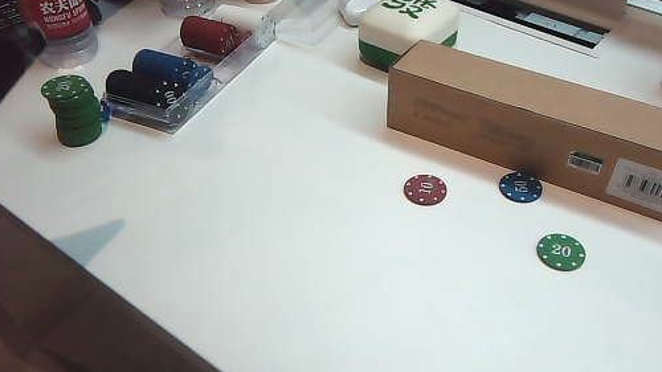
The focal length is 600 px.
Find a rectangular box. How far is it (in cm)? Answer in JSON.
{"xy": [556, 131], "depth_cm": 51.5}
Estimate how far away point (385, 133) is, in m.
0.595
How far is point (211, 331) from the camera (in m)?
0.429
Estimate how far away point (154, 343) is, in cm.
120.4
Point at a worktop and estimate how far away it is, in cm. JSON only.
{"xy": [363, 338], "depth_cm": 42.8}
